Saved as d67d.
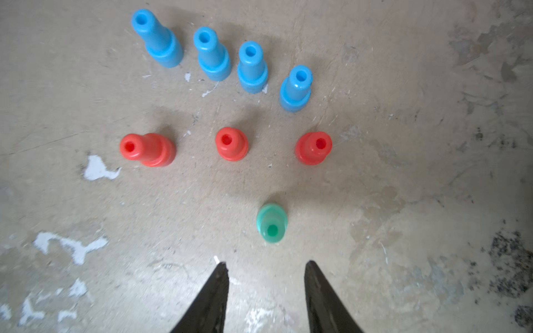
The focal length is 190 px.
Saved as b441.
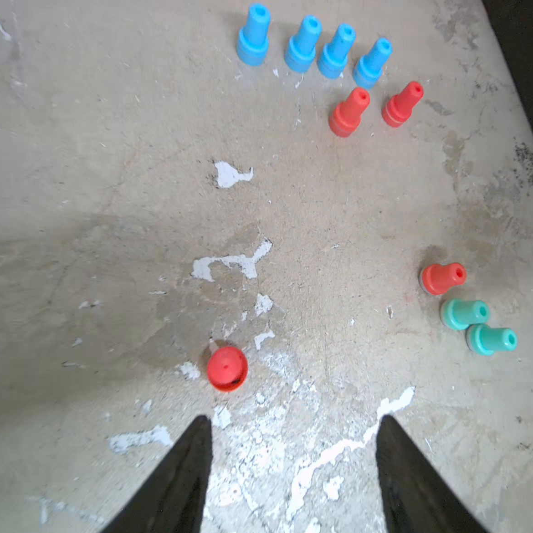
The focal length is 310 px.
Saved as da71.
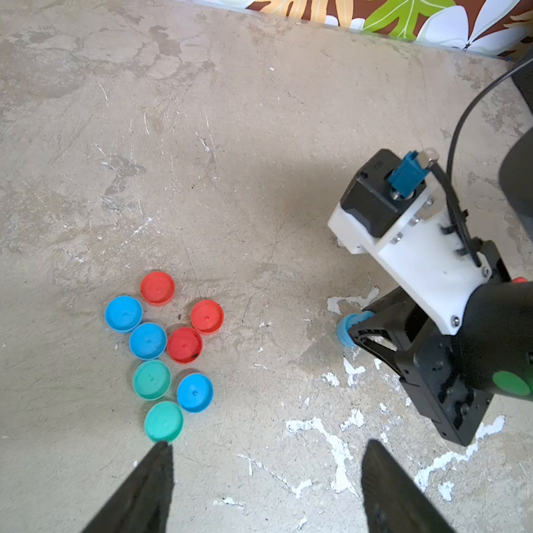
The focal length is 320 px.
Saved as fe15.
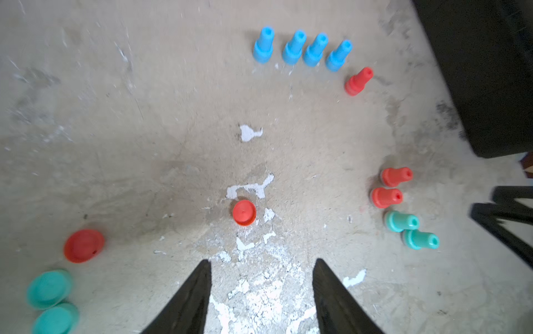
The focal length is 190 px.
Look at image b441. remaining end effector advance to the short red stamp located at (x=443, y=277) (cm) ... 16.3
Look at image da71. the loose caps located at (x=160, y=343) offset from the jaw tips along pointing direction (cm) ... 13.1
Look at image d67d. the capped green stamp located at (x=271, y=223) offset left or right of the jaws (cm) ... right 0.3
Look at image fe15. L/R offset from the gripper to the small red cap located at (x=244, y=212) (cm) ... left 2.2
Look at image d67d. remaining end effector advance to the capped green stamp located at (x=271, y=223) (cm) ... 3.8
